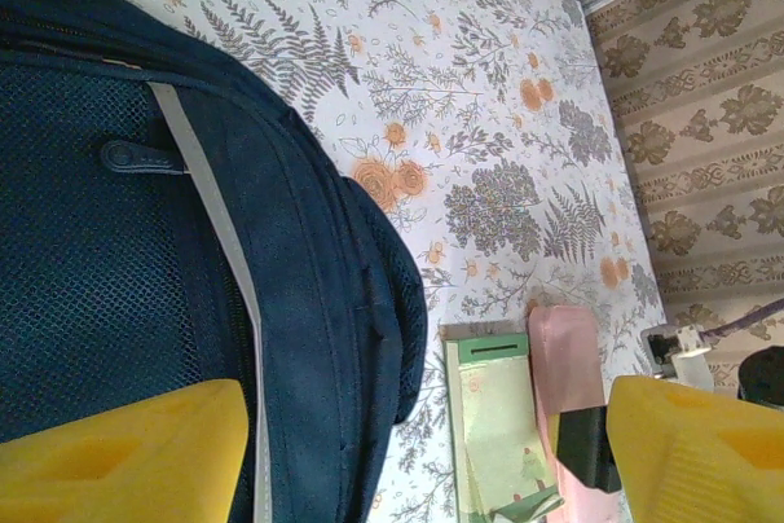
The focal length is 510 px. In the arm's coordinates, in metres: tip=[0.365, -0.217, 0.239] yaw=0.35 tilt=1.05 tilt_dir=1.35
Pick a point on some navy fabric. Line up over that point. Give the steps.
Navy fabric: at (338, 282)
Going straight down, the gripper lands at: (118, 406)
Gap right in the image ≈ 0.069 m
Gap up in the image ≈ 0.058 m
Image right, in the arm's axes = (cos(yaw), sin(yaw)) = (cos(0.35), sin(0.35)) = (0.939, 0.343)
Image up, in the arm's axes = (-sin(yaw), cos(yaw)) = (-0.343, 0.939)
Move = gap right * image right + gap up * image up = 0.069 * (0.939, 0.343) + 0.058 * (-0.343, 0.939) = (0.045, 0.078) m
New position = tip + move = (0.365, -0.217) + (0.045, 0.078) = (0.410, -0.139) m
Distance to move = sqrt(0.045^2 + 0.078^2) = 0.090 m
Already lined up (within 0.02 m)? 0.090 >= 0.02, so no
